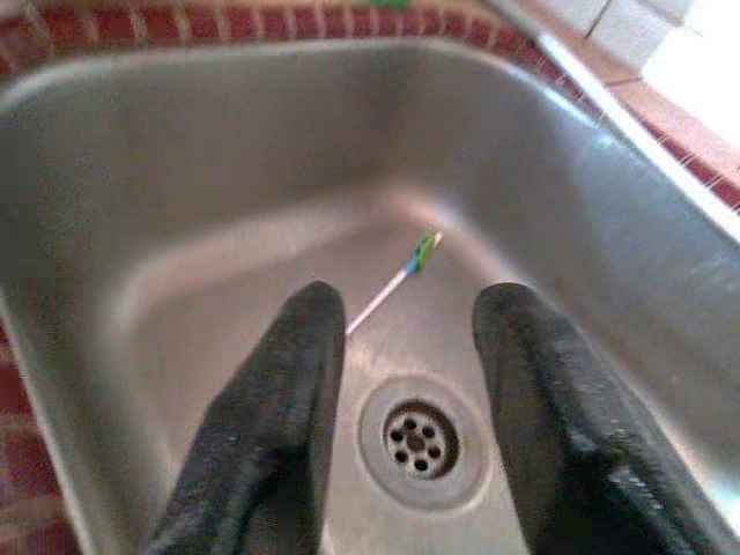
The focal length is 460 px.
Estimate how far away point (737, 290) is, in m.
0.255
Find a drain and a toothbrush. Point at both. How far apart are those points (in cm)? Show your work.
Drain: pixel (420, 434), depth ~ 29.8 cm
Toothbrush: pixel (428, 243), depth ~ 38.3 cm
Difference across the image ~ 12.9 cm
Depth difference = 38.3 - 29.8 = 8.5 cm
Total distance = sqrt(difference across the image**2 + depth difference**2) = sqrt(12.9**2 + 8.5**2) = 15.4 cm
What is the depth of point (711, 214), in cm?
25.2
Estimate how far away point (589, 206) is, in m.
0.303
